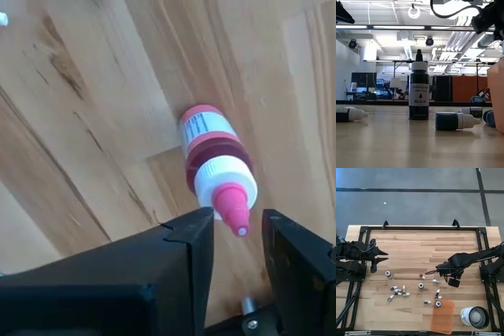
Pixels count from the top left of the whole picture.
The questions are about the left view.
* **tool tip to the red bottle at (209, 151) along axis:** 4.1 centimeters
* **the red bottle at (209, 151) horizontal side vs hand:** left
